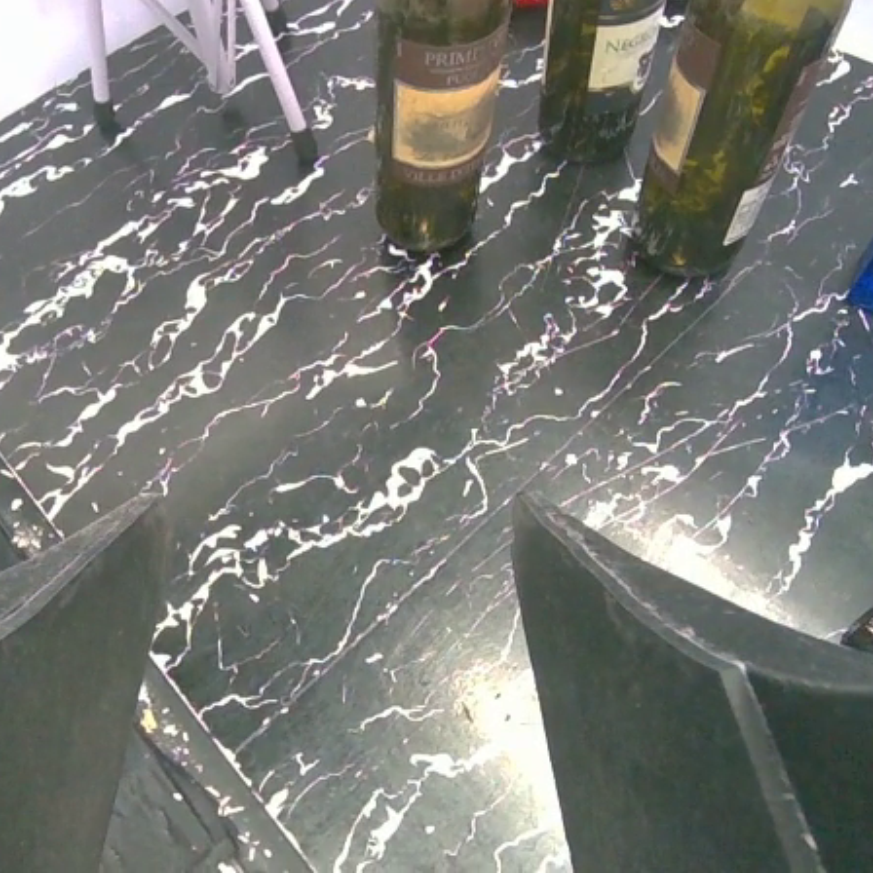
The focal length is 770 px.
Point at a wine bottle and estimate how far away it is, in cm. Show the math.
Location: (607, 6)
Opposite edges: (547, 41), (651, 52)
Apparent size = √((651 - 547)² + (52 - 41)²) = 105 px
Actual size ≈ 7.0 cm
Distance = focal length · actual size / apparent size = 770 · 7.0 / 105 = 51.3 cm
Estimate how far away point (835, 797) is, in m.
0.056
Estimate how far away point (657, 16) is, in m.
0.494
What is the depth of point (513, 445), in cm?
46.9
